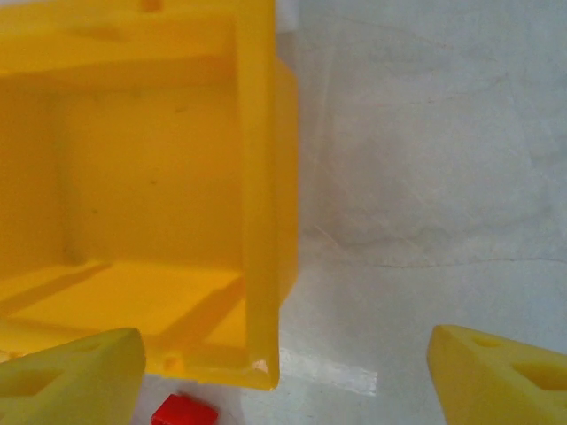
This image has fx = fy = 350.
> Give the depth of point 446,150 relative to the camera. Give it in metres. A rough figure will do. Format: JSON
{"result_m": 0.15}
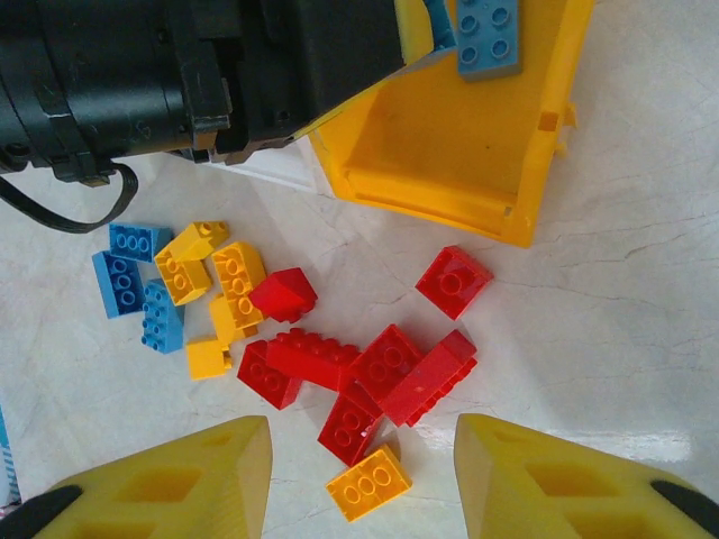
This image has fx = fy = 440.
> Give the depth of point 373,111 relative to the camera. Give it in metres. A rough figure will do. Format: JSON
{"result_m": 0.28}
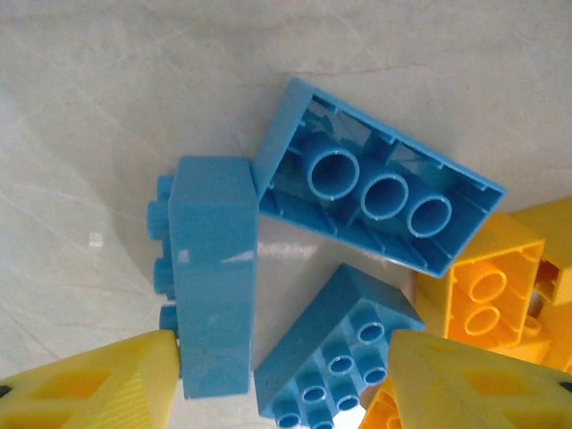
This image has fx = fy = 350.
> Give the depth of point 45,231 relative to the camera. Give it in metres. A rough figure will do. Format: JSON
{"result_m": 0.10}
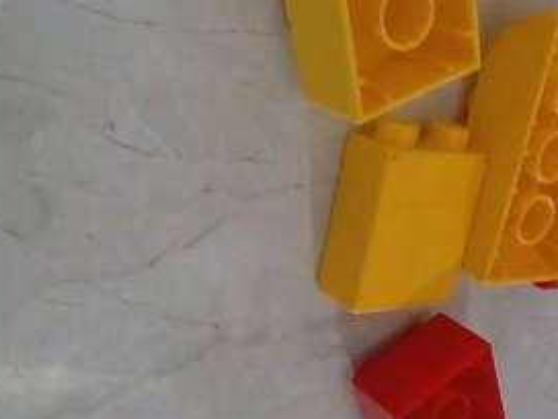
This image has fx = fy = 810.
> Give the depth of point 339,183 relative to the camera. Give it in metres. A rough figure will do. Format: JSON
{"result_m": 0.18}
